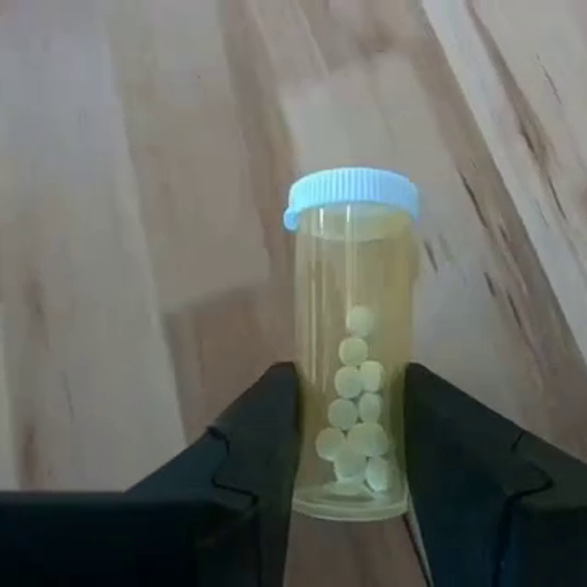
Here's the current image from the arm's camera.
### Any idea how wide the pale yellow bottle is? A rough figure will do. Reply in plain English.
For the pale yellow bottle, the width is 0.02 metres.

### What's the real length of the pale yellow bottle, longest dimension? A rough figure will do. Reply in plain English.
The object referred to as the pale yellow bottle is roughly 0.07 metres long.

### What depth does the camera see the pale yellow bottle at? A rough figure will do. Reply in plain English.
The camera sees the pale yellow bottle at a depth of 0.10 metres.

